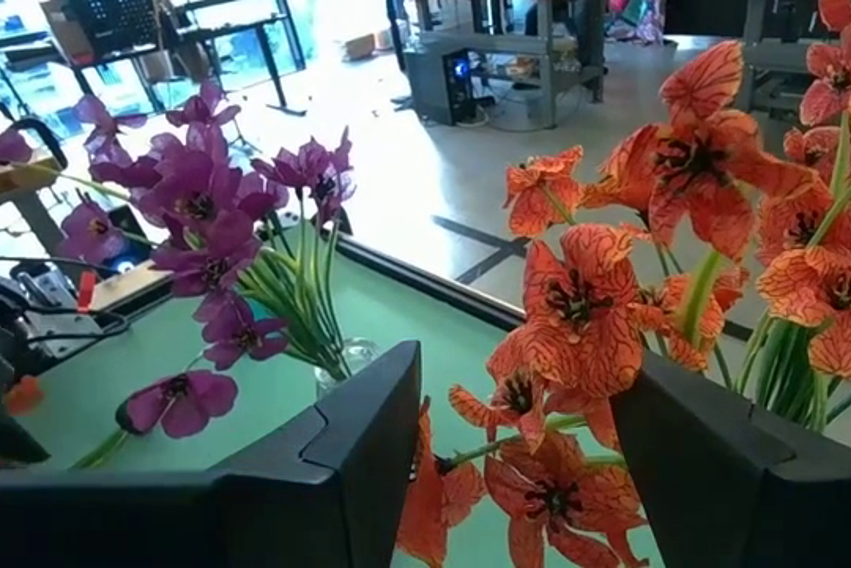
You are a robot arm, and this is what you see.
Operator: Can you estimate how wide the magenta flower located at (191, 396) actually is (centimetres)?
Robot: To fit around the magenta flower located at (191, 396), the fingers should spread 2.3 cm.
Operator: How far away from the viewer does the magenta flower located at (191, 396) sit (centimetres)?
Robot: Along the camera's viewing axis, the magenta flower located at (191, 396) is 18.6 cm out.
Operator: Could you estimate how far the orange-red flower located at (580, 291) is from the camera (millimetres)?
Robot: The camera sees the orange-red flower located at (580, 291) at a depth of 90 mm.
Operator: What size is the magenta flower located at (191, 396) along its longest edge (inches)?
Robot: The object referred to as the magenta flower located at (191, 396) is roughly 1.5 in long.
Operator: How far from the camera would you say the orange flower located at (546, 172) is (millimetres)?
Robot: In this image, the depth of the orange flower located at (546, 172) is roughly 174 mm.
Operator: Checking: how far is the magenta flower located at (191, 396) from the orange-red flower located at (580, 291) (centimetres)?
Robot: In the real scene, the magenta flower located at (191, 396) and the orange-red flower located at (580, 291) are separated by 16.1 cm, point to point.
